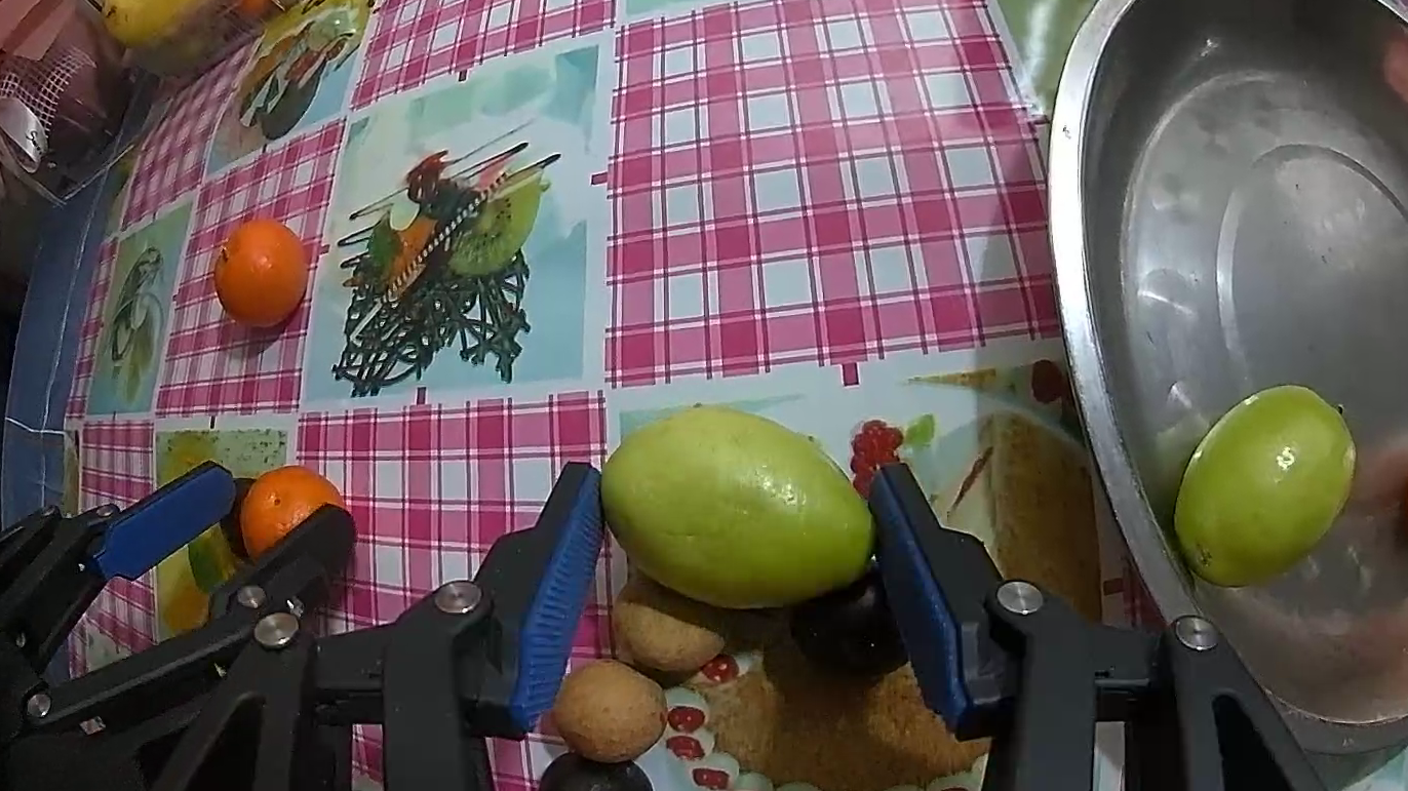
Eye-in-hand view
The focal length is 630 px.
How far off is the green fruit at pixel (725, 507) from whoever took this picture?
A) 4 cm B) 11 cm C) 7 cm
B
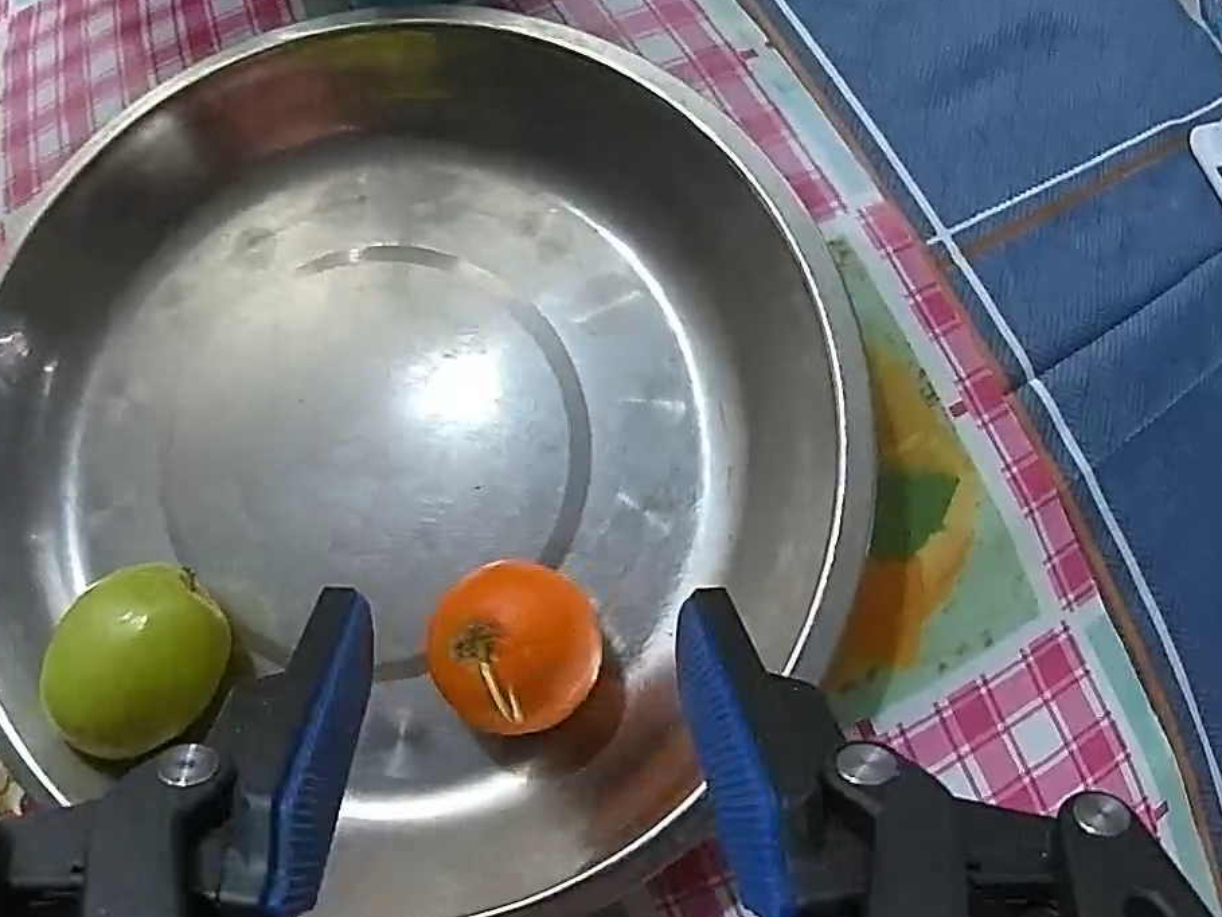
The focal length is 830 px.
How far off is the steel bowl from whoever took this picture?
A) 15 cm B) 22 cm
B
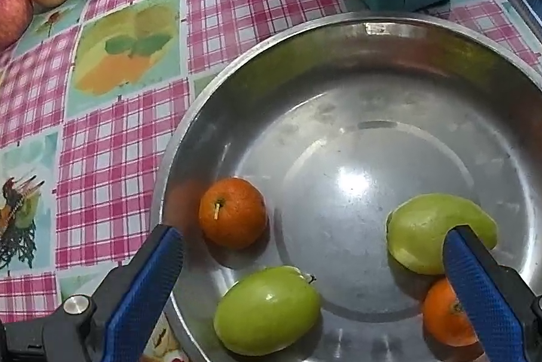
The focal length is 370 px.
How far off is the orange fruit at pixel (230, 206) from whoever took this picture?
A) 18 cm B) 9 cm C) 5 cm
A
